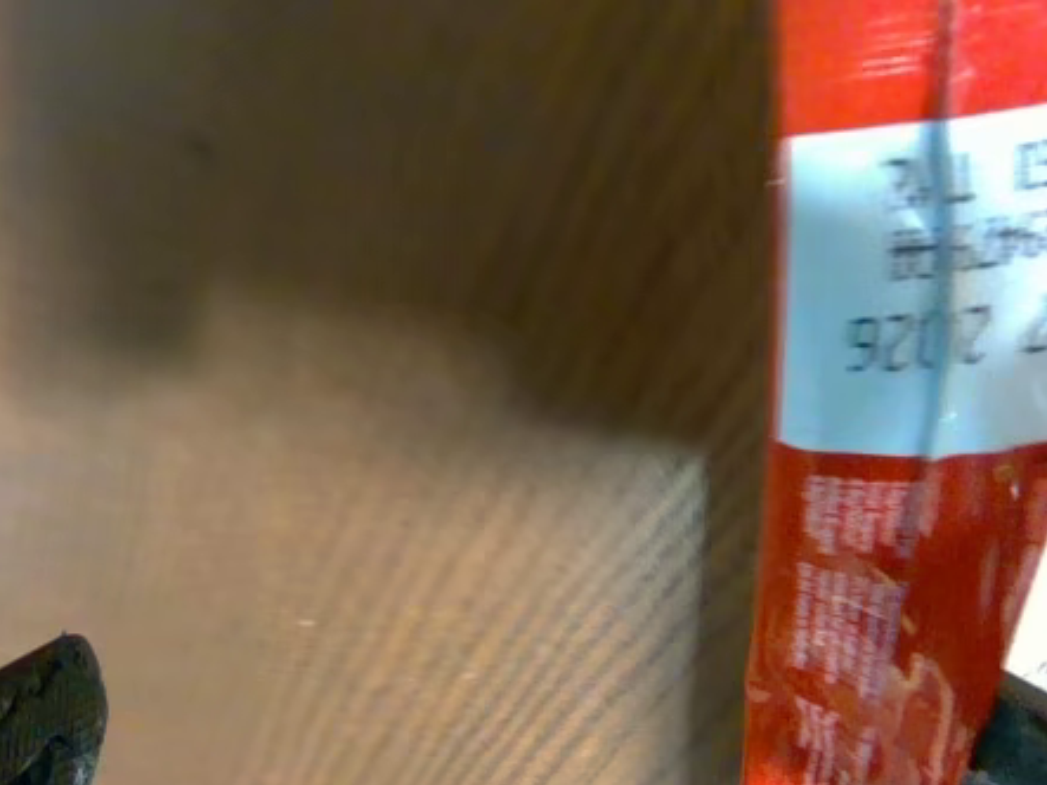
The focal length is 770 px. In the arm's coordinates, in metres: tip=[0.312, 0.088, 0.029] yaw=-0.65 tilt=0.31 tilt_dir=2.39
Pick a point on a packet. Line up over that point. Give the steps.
Packet: pixel (996, 119)
Going straight down, the gripper lands at: (549, 544)
Offset right in the picture ≈ 0.043 m
Offset up in the picture ≈ 0.068 m
Picture right, in the arm's axes = (cos(yaw), sin(yaw)) = (cos(-0.65), sin(-0.65)) = (0.796, -0.605)
Picture up, in the arm's axes = (-sin(yaw), cos(yaw)) = (0.605, 0.796)
Move = offset right * picture right + offset up * picture up = 0.043 * (0.796, -0.605) + 0.068 * (0.605, 0.796) = (0.075, 0.028) m
Target = tip + move = (0.312, 0.088) + (0.075, 0.028) = (0.387, 0.116) m
Distance to move = sqrt(0.075^2 + 0.028^2) = 0.080 m
Lined up before the move (within 0.02 m)? 0.080 >= 0.02, so no
